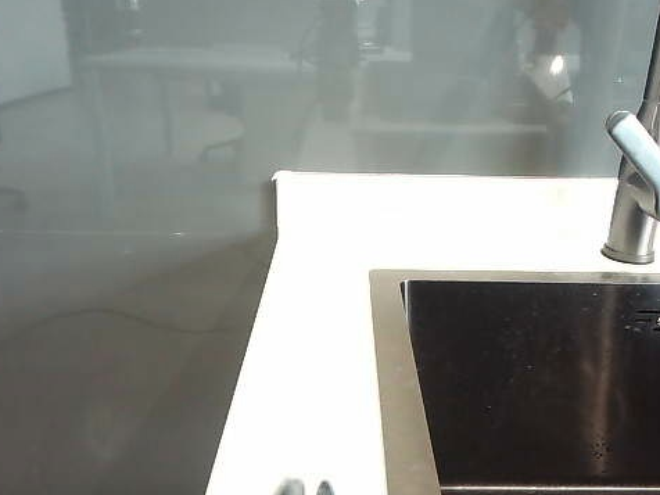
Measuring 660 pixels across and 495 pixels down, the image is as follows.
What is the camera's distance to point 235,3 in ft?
1.898

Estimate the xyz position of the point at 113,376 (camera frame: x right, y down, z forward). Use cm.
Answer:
(-23.9, 14.3, 71.3)

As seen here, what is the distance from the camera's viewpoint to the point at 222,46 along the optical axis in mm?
592

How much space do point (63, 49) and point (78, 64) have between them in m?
0.018

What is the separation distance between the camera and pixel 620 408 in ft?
1.752

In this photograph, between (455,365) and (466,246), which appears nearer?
(455,365)

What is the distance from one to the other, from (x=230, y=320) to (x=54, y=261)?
0.615ft

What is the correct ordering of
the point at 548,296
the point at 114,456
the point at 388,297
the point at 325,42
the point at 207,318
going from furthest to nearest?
the point at 114,456 → the point at 207,318 → the point at 325,42 → the point at 548,296 → the point at 388,297

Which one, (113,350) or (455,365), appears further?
(113,350)

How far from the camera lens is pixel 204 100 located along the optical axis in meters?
0.610

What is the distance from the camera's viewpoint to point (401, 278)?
0.502 m

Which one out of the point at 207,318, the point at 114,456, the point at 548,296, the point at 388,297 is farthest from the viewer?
the point at 114,456

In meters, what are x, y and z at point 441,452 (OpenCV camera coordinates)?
(0.098, 0.181, 0.548)

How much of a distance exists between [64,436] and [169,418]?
0.402 feet

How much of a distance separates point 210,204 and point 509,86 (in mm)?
317

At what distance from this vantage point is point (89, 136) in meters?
0.623

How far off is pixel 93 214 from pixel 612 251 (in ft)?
1.657

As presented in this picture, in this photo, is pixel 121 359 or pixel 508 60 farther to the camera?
pixel 121 359

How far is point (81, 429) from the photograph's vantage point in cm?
73.7

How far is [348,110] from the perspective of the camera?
0.610m

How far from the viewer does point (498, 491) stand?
1.810 feet

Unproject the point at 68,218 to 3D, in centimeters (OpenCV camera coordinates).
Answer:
(-26.1, -2.9, 65.2)

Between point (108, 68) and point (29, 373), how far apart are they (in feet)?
1.142
